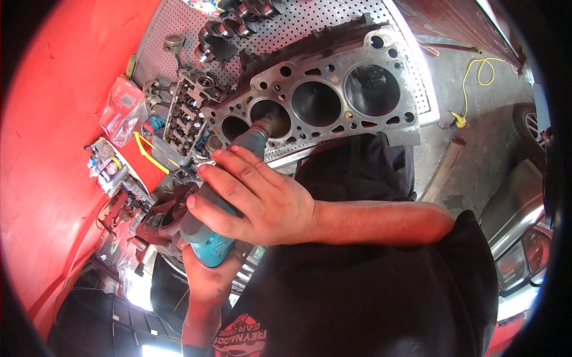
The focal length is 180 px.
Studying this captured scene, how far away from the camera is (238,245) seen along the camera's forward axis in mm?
247

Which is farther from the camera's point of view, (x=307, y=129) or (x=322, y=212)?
(x=307, y=129)

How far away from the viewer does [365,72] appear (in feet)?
1.181

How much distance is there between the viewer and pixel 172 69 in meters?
0.511

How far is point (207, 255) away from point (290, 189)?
0.114m

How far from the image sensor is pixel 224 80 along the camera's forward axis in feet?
1.690

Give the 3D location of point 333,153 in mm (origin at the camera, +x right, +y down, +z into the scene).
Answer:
(173, -99, 566)

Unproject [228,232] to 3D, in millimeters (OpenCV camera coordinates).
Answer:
(-46, 42, 155)

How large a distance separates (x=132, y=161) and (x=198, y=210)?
1005 mm

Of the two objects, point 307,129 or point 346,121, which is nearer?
point 346,121

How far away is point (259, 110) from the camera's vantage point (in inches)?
11.65

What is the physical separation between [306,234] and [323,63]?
0.212 meters

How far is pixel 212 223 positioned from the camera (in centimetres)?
15.0

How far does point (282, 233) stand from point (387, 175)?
1.035 feet

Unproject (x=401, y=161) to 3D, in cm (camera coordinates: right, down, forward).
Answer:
(30.3, -5.9, 38.2)

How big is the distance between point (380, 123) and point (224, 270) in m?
0.272

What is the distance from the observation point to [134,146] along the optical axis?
29.67 inches

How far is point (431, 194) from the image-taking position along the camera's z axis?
1.161 metres

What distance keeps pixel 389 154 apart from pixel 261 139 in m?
0.337

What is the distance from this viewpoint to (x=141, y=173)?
0.847 m
